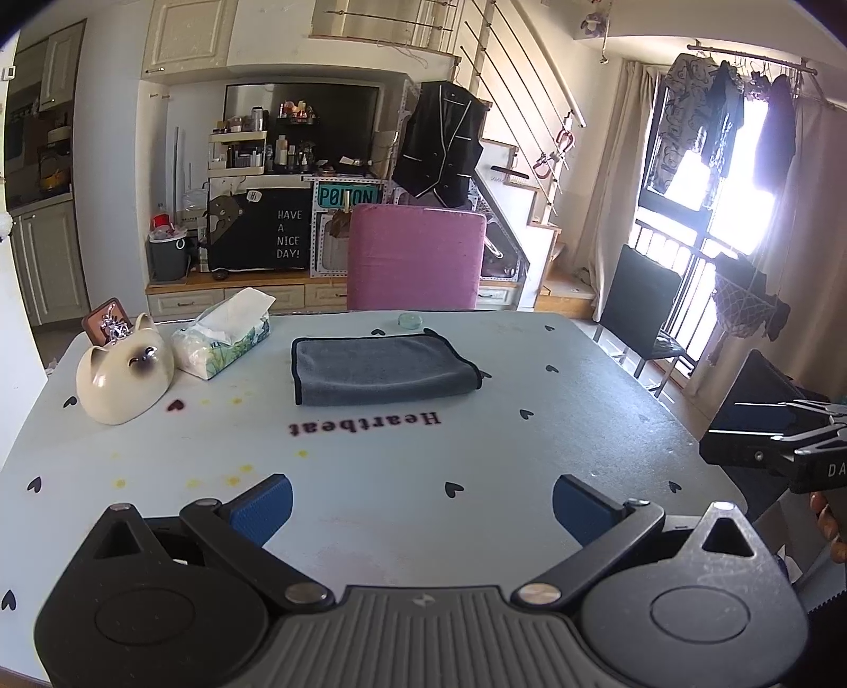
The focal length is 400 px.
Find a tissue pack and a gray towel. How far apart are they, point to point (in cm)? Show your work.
Tissue pack: pixel (225, 338), depth ≈ 56.6 cm
Gray towel: pixel (384, 369), depth ≈ 65.7 cm
Gap across the image ≈ 25.1 cm
Depth gap = 65.7 − 56.6 = 9.1 cm
Distance = √(gap across the image² + depth gap²) = √(25.1² + 9.1²) = 26.7 cm
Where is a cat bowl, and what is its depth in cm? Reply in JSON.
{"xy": [124, 374], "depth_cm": 43.7}
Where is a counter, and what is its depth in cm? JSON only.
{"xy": [530, 371], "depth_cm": 74.3}
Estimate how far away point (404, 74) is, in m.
1.595
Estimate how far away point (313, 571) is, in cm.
36.4
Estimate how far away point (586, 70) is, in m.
2.052
